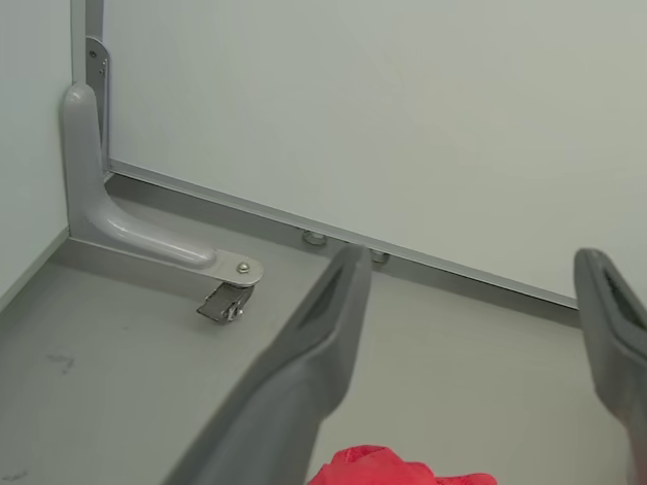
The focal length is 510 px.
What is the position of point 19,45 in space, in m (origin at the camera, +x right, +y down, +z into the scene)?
(-0.229, -0.152, 0.442)

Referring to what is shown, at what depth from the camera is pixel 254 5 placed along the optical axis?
1.863 feet

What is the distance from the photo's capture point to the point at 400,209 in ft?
2.306

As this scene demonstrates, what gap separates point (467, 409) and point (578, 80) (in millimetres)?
453

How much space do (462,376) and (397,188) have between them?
0.286m

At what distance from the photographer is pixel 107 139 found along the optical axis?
712 mm

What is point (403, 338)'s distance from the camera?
72.8 cm

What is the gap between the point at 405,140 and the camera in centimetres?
63.4

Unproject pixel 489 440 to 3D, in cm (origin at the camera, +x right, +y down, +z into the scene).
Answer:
(21.5, 26.2, 62.8)

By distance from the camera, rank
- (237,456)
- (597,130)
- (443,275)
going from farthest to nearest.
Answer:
(443,275)
(597,130)
(237,456)

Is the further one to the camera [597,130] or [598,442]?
[598,442]

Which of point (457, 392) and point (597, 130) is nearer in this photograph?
point (597, 130)

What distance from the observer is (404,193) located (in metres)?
0.686

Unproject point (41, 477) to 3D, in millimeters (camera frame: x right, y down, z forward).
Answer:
(-251, 214, 523)

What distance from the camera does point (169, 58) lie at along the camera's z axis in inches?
24.71

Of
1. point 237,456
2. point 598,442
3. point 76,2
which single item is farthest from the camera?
point 598,442

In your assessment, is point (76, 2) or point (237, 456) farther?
point (76, 2)

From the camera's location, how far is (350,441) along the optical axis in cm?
59.6

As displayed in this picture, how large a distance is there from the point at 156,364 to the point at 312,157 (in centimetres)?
30.7

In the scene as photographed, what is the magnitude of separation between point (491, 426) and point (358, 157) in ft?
1.332

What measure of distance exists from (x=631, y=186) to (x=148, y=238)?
0.616 metres

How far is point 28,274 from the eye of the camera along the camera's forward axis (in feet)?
1.904

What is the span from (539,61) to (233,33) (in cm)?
34.8
